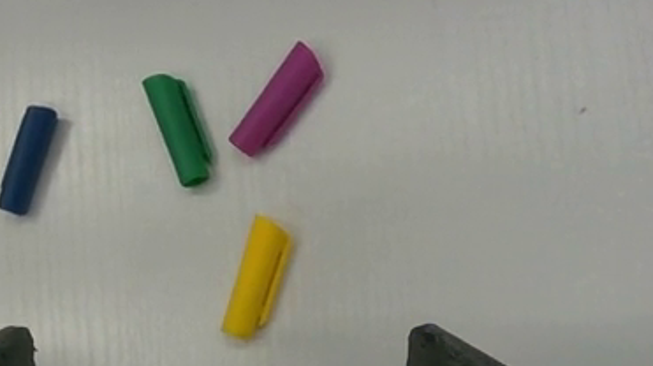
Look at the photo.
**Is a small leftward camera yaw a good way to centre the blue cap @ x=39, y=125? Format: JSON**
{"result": "yes"}

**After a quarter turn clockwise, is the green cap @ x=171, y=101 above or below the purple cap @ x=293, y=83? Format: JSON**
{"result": "above"}

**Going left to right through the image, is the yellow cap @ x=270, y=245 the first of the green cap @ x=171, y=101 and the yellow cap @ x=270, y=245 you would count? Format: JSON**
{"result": "no"}

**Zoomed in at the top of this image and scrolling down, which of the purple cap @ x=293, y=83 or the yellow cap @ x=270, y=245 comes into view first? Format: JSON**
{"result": "the purple cap"}

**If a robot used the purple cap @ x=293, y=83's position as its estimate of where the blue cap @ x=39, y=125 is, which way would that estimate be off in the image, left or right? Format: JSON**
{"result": "right"}

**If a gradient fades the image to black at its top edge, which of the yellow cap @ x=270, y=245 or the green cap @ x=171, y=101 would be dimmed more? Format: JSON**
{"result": "the green cap"}

